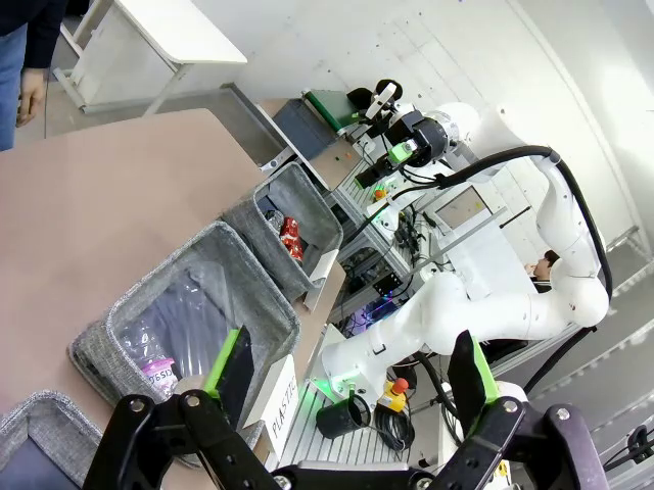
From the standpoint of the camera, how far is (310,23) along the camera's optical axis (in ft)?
9.309

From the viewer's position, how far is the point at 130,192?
1.862ft

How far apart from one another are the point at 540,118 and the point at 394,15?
149.0 centimetres

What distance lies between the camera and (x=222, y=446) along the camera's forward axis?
8.4 centimetres

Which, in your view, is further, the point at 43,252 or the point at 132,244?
the point at 132,244

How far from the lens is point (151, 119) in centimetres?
71.6

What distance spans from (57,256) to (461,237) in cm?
185.5

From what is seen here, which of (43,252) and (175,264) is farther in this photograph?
(175,264)

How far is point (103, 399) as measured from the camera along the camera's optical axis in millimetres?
354

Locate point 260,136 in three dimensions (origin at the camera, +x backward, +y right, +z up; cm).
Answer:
(-329.4, -61.9, 106.0)

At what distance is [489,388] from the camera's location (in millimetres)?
108

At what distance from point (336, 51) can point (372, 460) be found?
10.066 ft

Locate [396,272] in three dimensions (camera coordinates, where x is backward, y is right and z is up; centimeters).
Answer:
(-203.2, 39.0, -12.0)

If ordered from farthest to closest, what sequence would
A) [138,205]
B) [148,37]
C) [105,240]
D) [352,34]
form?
[352,34]
[148,37]
[138,205]
[105,240]

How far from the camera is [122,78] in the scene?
1.756 meters

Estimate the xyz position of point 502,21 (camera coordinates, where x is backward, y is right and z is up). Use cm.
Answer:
(-237.3, 142.8, 186.2)

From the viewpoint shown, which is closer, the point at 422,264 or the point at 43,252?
the point at 43,252

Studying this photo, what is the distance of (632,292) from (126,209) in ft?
11.634

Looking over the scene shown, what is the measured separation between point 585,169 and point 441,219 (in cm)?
147.3

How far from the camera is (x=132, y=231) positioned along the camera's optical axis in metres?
0.530

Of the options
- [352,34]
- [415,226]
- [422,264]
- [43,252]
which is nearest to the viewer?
[43,252]

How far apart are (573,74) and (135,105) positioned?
130.91 inches

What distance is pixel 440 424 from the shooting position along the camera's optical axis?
1006 mm
